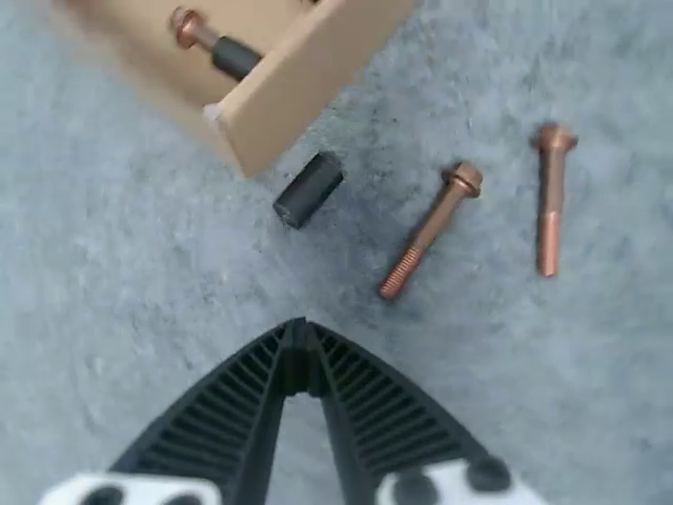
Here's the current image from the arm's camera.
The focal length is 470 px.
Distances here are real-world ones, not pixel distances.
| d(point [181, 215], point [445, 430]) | 18.8 cm. |
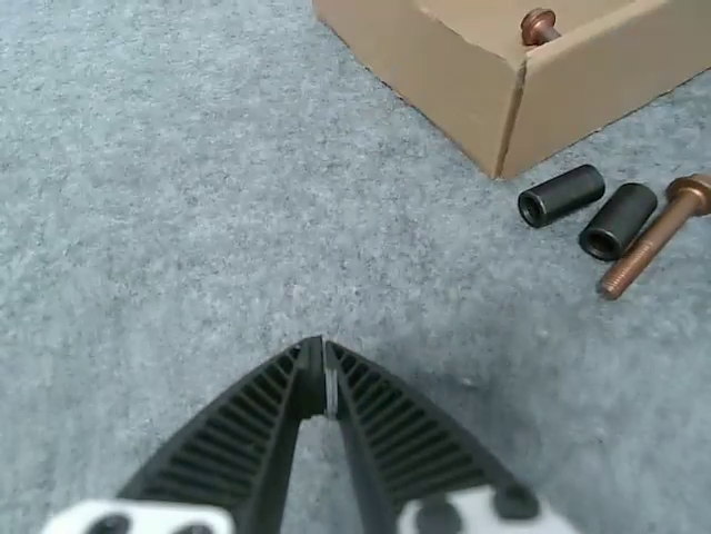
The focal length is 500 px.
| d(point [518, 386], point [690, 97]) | 20.1 cm. |
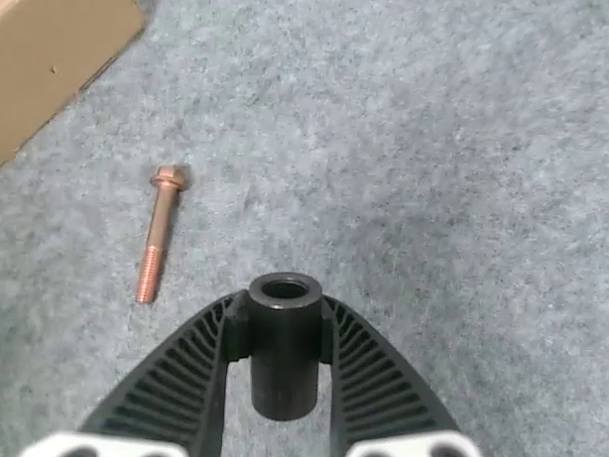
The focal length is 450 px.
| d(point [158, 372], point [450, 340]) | 15.9 cm. |
